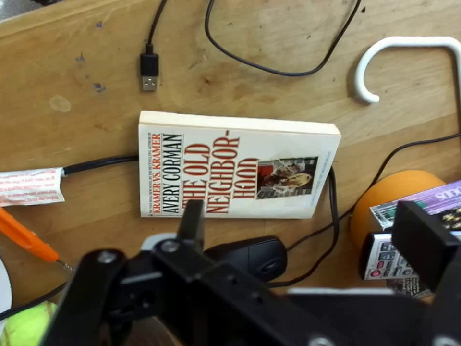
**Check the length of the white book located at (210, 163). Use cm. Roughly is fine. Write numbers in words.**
eighteen centimetres

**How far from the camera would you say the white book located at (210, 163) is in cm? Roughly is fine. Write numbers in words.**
thirty-two centimetres

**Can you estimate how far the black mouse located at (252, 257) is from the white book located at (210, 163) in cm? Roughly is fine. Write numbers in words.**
thirteen centimetres

